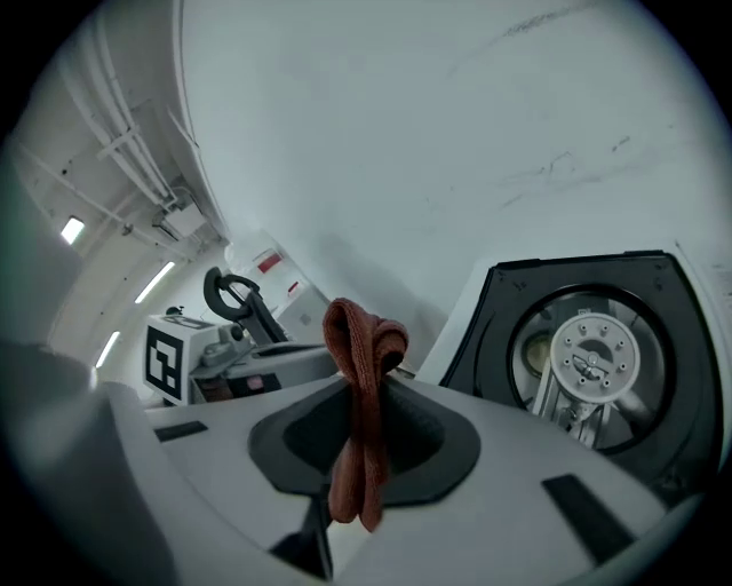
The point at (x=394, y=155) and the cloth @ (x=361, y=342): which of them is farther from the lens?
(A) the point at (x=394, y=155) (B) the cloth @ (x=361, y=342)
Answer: A
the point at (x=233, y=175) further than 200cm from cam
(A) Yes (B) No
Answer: B
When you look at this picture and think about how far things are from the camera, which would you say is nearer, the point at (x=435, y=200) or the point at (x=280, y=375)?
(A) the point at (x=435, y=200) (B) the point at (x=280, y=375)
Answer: B
